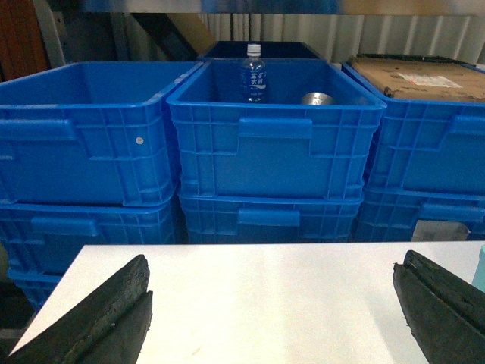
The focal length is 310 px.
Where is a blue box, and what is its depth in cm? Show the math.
Pixel: (282, 148)
Edges: (176, 129), (376, 129)
Size in the image = 376 - 176 = 200 px
Real size ≈ 28.8 cm
Distance = focal length * real size / size in the image = 310 * 28.8 / 200 = 44.6 cm
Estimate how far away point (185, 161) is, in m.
0.476
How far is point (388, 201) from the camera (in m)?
0.539
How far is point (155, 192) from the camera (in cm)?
46.1
